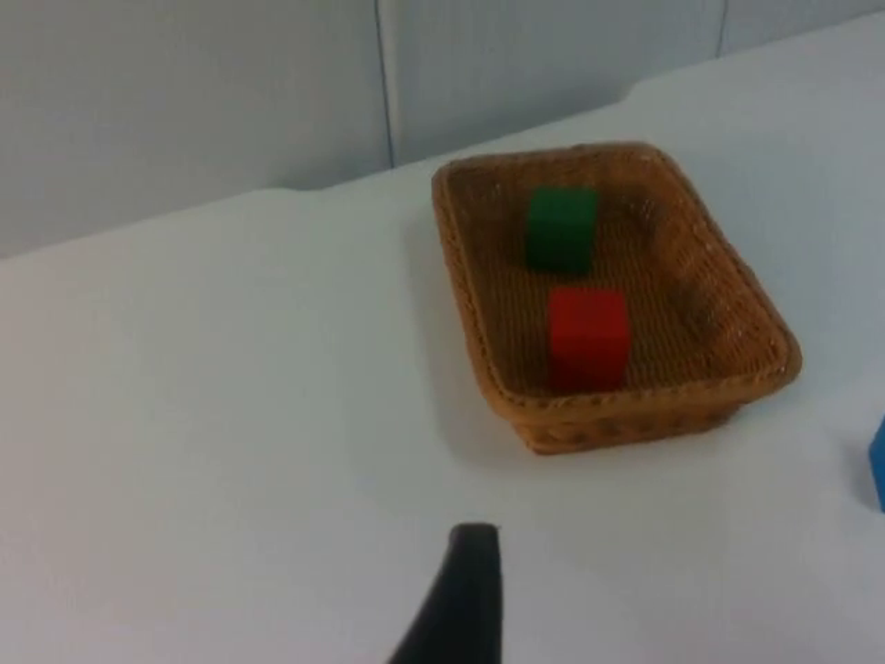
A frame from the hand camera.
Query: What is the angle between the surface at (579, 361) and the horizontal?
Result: approx. 89 degrees
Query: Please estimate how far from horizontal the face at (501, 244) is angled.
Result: approx. 2 degrees
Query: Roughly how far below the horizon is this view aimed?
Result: approx. 42 degrees
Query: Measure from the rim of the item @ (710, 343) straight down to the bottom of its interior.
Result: approx. 0.056 m
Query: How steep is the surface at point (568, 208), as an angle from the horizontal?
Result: approx. 1 degree
